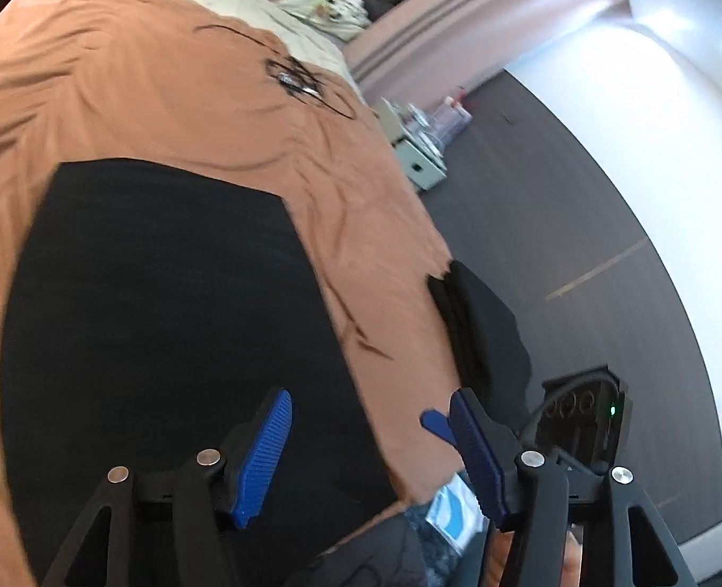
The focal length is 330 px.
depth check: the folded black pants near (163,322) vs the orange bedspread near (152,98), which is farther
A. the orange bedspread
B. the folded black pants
A
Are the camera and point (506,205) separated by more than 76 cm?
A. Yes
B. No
A
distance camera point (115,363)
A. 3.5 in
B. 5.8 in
B
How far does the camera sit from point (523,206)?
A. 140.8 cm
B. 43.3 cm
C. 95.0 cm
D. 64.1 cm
A
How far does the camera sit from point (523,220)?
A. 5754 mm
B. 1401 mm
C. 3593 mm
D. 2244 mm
B
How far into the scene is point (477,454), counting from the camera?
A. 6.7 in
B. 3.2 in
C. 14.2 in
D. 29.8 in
B
